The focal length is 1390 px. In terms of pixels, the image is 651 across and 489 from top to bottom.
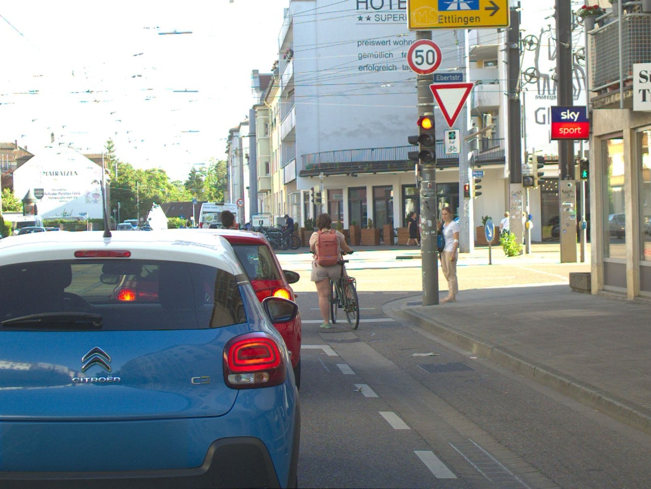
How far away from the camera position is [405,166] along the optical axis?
6674 cm

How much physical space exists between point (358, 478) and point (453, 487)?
62 cm

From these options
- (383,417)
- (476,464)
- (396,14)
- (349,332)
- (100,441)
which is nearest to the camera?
(100,441)

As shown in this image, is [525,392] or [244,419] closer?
[244,419]

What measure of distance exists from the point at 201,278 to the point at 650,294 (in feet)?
53.1

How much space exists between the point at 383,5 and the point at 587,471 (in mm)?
66990

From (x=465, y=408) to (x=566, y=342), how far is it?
416 cm

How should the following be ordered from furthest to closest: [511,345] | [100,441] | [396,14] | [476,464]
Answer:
[396,14] → [511,345] → [476,464] → [100,441]

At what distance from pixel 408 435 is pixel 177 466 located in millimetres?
4745

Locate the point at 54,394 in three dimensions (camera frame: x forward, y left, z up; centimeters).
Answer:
(557, 108, -59)

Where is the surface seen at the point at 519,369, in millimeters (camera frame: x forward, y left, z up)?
(14236, -1979, -1263)

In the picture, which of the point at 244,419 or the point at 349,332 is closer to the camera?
the point at 244,419

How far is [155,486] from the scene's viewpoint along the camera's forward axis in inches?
216

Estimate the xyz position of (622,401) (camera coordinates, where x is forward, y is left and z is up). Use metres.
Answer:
(10.73, -2.28, -1.19)

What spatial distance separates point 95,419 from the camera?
5.54 m

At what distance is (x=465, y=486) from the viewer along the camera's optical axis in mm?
8276

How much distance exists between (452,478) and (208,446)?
126 inches

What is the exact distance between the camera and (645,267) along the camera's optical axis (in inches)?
832

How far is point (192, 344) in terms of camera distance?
569 centimetres

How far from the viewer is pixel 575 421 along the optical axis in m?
10.6

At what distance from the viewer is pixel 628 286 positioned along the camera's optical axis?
22382 millimetres

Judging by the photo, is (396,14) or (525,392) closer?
(525,392)

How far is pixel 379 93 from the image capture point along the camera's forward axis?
74.1 m
